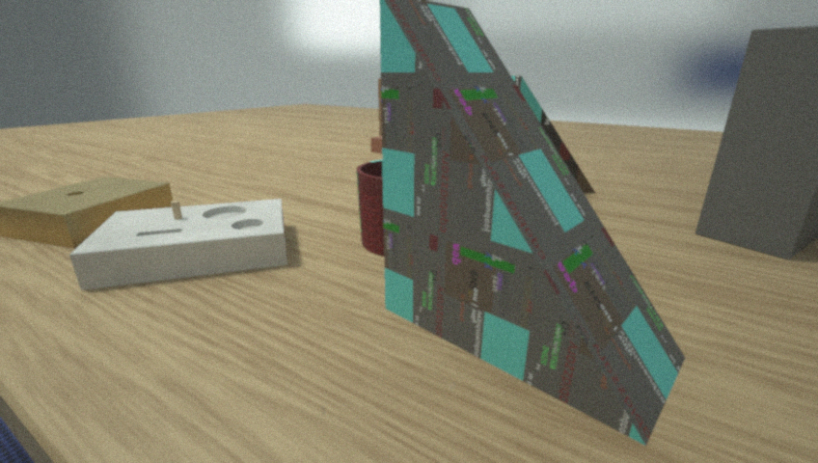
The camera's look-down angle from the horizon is 22°.
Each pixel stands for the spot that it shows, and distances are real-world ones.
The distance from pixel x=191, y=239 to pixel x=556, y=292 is 7 inches.
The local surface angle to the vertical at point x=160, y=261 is 0°.
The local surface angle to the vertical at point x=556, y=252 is 41°.
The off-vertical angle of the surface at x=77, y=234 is 0°.
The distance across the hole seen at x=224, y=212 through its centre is 1 inch.
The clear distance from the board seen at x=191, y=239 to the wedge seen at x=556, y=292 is 3 inches.
